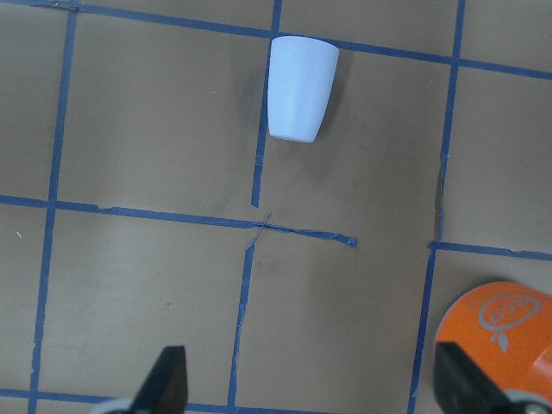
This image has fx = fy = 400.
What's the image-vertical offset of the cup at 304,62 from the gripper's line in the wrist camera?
0.186 metres up
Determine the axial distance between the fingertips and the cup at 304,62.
0.293 metres
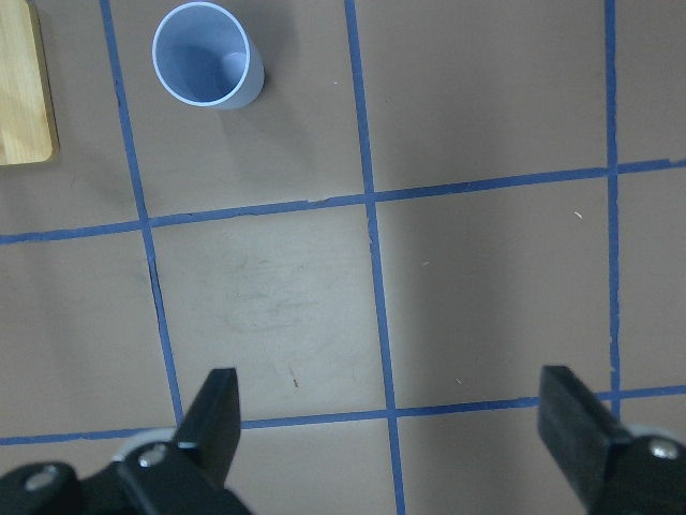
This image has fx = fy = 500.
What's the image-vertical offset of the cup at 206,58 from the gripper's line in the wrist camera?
0.155 metres up
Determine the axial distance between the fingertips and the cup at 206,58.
0.346 metres
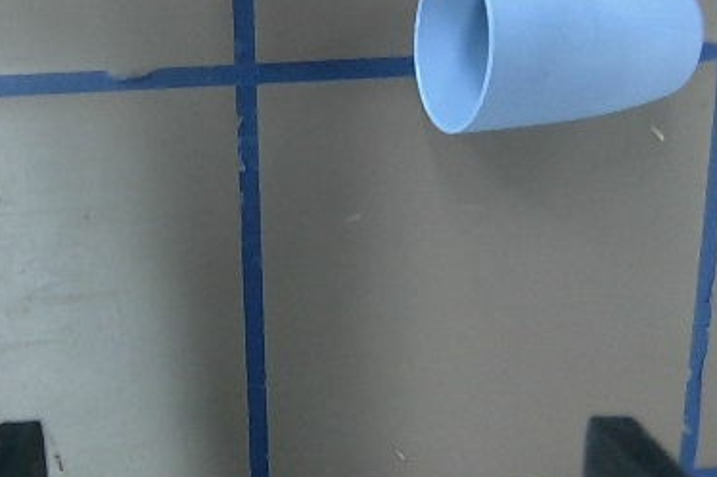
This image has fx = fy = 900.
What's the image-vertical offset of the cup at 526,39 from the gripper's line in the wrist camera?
0.069 metres up
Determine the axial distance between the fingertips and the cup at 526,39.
0.208 metres
